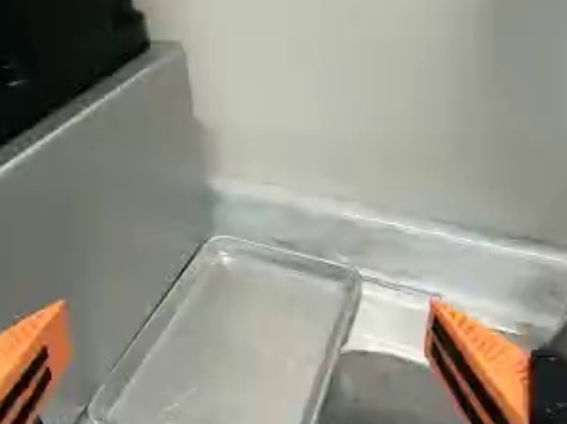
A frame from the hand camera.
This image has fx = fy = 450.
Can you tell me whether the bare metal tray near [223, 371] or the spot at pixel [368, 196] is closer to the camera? The bare metal tray near [223, 371]
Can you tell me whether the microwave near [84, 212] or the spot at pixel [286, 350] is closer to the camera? The microwave near [84, 212]
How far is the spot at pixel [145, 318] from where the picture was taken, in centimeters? 55.7 cm
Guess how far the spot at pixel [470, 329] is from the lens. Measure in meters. 0.159 m
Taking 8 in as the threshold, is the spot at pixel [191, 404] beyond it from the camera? Yep
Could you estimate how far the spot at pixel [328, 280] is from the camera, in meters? 0.657 m
